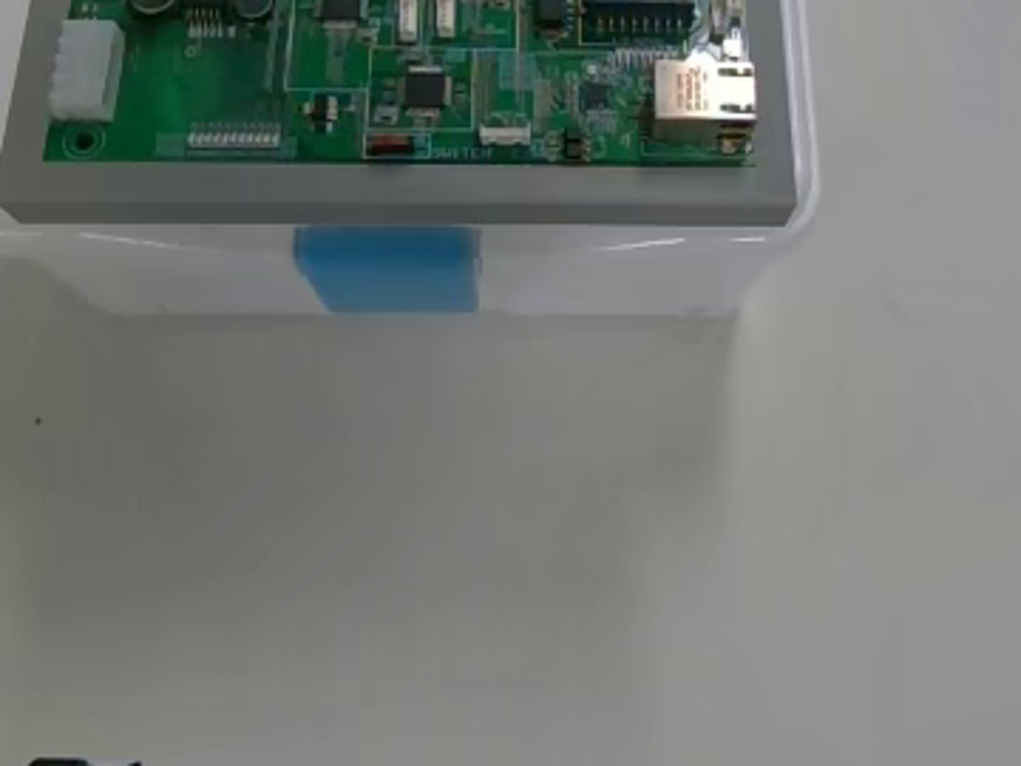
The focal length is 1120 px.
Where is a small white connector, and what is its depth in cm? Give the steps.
Position in the image: (89, 66)
Edges: (79, 121), (94, 20)
Span in the image = sqrt((94 - 79)^2 + (121 - 20)^2) = 102 px
Physical span: about 2.5 cm
Depth = focal length * physical span / span in the image = 1120 * 2.5 / 102 = 27.5 cm
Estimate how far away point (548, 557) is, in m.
0.38
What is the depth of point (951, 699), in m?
0.37
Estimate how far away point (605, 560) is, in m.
0.38
